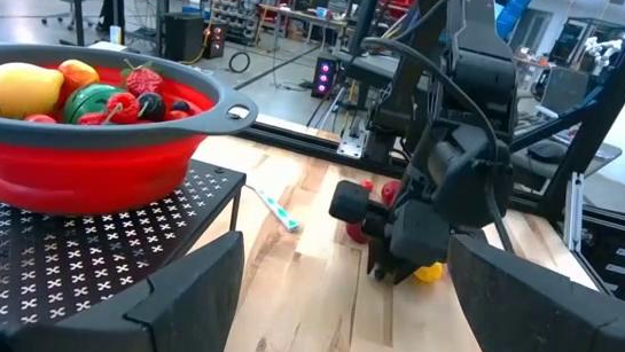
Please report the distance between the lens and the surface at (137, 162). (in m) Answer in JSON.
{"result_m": 0.222}
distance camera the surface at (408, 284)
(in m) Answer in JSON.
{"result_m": 0.465}
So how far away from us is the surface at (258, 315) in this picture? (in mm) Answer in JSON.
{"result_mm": 385}
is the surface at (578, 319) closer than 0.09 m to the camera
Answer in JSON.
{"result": true}
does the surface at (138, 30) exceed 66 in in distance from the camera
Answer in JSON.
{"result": true}
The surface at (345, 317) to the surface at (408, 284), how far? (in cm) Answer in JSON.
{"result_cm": 10.7}
